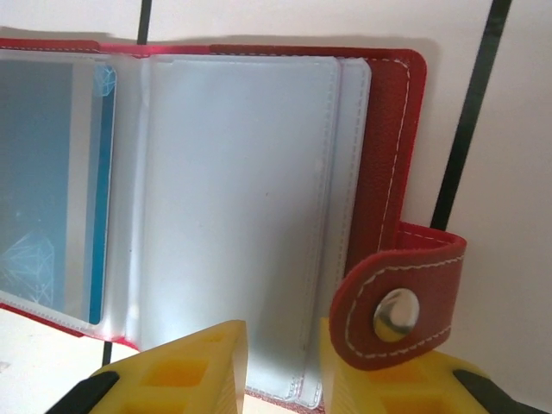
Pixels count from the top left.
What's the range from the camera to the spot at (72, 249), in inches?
4.6in
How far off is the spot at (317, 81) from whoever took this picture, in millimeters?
86mm
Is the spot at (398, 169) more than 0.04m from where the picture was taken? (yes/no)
yes
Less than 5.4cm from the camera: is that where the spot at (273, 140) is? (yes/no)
no
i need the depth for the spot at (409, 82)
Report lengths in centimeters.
8.2cm
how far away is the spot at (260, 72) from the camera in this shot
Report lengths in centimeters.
9.1cm
